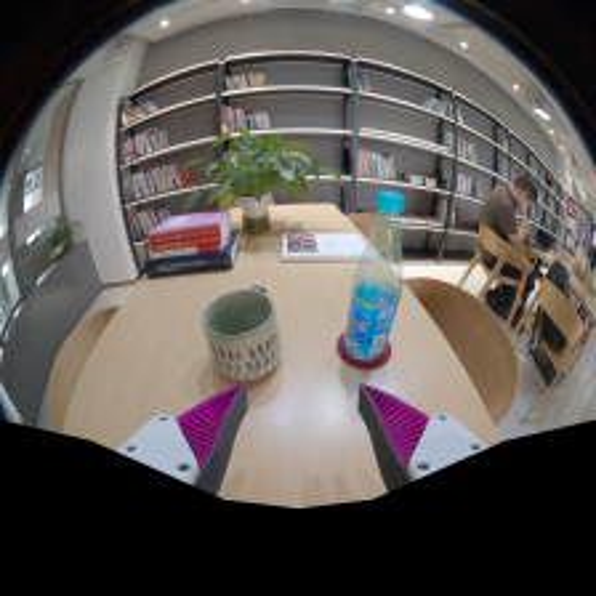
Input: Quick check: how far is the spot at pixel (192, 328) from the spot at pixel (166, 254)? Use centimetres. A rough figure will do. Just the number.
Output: 27
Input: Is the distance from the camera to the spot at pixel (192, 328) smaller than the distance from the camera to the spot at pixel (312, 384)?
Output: No.
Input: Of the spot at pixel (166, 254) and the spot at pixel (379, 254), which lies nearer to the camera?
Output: spot at pixel (379, 254)
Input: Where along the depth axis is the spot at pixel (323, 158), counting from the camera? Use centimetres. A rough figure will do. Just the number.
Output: 188
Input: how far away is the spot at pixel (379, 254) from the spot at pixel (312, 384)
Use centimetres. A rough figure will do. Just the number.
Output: 19
